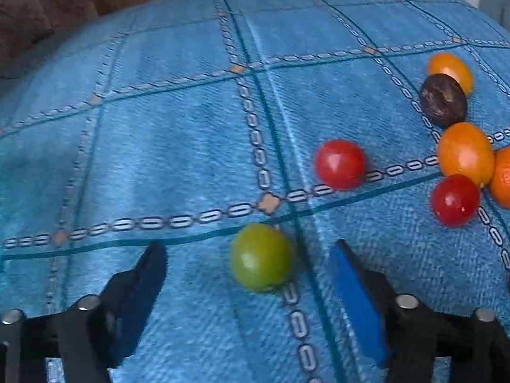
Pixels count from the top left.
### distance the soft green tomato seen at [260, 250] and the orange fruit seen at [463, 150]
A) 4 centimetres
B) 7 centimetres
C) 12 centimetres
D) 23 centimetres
C)

